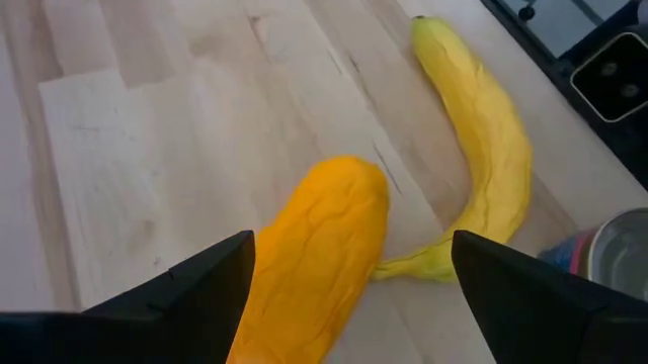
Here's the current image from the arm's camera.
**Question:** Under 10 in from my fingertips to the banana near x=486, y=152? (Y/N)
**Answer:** Y

